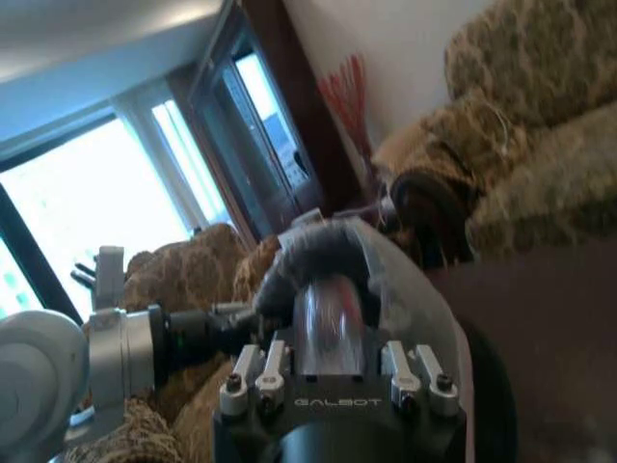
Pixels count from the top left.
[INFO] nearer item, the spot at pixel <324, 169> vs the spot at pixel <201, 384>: the spot at pixel <201, 384>
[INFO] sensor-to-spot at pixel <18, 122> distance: 2.6 metres
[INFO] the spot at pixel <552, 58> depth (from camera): 1.4 metres
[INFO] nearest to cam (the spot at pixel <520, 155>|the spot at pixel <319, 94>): the spot at pixel <520, 155>
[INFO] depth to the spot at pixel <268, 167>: 3.2 metres
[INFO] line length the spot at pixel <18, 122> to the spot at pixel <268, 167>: 2.1 metres
